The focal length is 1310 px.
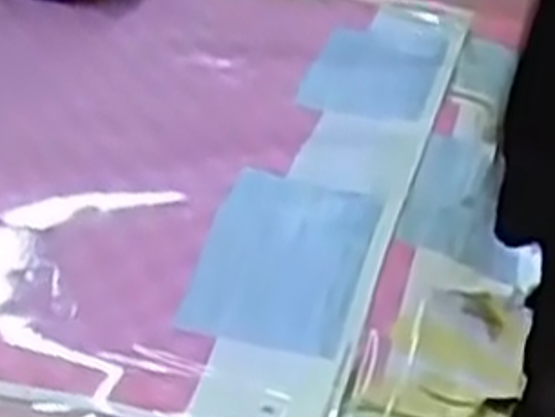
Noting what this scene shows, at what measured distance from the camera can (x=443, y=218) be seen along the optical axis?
0.603 m

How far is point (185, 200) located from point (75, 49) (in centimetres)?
18.5

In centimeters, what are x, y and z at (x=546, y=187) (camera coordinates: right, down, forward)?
(22.1, -1.7, 107.0)

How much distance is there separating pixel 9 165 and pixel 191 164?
0.273 feet

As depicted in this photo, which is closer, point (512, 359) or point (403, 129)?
point (512, 359)

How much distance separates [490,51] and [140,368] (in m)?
0.324

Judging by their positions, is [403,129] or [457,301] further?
[403,129]

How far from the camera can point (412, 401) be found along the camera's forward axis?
51.5 centimetres

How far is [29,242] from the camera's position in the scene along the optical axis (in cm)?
56.9

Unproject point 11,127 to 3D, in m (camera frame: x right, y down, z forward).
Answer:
(-0.129, -0.039, 0.643)

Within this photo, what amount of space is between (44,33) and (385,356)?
12.44 inches

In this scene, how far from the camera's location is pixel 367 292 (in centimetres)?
54.3

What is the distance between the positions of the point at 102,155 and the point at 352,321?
158 mm

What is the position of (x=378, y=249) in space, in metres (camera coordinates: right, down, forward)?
(0.043, 0.018, 0.560)

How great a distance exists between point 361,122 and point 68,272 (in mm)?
181

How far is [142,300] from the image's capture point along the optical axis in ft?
1.791

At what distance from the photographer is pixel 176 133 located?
2.081ft

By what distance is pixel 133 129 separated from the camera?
0.652 m

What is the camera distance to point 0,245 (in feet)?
1.864

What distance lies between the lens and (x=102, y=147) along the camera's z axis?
631mm
